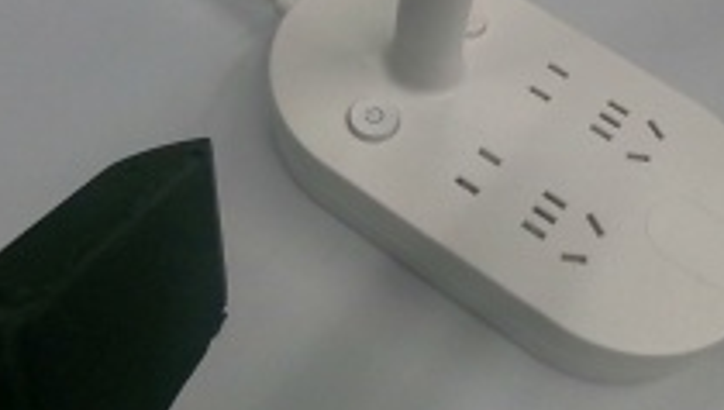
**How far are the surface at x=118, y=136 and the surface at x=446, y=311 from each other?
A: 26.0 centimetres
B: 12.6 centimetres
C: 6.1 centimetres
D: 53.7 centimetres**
B

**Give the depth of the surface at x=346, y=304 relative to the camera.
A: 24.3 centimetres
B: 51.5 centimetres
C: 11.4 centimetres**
A

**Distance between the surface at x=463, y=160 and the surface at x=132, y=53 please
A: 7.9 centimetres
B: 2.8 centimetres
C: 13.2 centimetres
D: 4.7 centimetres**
C

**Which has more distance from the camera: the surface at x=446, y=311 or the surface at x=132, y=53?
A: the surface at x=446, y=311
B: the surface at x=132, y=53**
B

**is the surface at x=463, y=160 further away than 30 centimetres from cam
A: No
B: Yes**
A

